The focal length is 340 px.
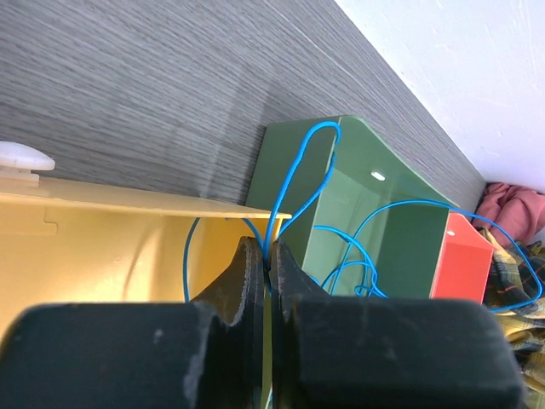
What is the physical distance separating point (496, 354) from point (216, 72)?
184 mm

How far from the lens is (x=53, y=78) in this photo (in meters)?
0.13

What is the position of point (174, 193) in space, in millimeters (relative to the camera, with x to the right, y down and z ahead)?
(-52, -7, 178)

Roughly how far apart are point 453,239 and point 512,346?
0.20 meters

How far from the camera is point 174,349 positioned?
0.03m

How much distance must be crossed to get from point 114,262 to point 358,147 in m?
0.15

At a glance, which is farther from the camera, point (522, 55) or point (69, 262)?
point (522, 55)

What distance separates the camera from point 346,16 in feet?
0.84

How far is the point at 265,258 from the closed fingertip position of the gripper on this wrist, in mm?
24

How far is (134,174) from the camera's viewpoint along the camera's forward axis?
0.526ft

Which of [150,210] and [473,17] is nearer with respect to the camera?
[150,210]

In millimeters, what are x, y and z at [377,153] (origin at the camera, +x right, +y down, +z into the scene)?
(64, -32, 204)

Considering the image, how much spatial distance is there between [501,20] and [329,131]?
6.50 inches

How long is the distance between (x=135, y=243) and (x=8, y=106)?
75mm

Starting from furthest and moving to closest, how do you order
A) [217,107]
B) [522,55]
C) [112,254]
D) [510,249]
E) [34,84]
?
[510,249] > [522,55] > [217,107] > [112,254] > [34,84]

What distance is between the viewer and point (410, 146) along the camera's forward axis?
35.8 cm

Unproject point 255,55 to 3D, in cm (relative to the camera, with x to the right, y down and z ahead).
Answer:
(-1.1, -9.1, 20.1)

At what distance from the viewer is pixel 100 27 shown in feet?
0.47

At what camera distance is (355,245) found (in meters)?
0.30

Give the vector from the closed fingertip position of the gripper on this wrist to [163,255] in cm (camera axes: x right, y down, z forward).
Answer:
(-5.3, 0.7, 2.4)

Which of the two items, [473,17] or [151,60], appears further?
[473,17]

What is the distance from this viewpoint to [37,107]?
130 mm

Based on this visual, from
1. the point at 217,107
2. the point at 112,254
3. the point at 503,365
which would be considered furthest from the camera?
the point at 217,107

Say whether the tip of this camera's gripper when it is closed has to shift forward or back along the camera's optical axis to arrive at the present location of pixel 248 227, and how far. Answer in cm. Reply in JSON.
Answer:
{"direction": "forward", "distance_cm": 2.0}

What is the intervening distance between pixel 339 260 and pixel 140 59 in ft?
0.69

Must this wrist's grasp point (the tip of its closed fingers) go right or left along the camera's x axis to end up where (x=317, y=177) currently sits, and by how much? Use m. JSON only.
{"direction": "right", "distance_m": 0.025}

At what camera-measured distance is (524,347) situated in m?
0.47
